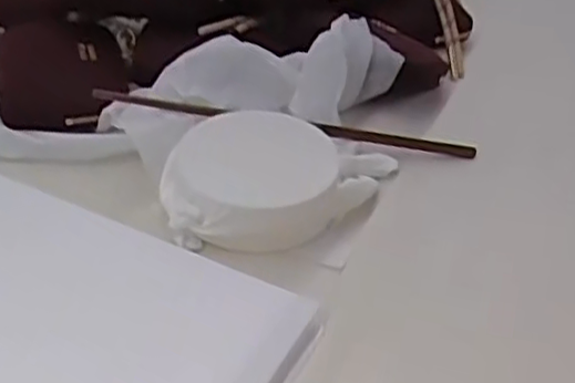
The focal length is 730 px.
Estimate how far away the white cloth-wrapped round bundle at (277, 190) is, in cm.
43.2
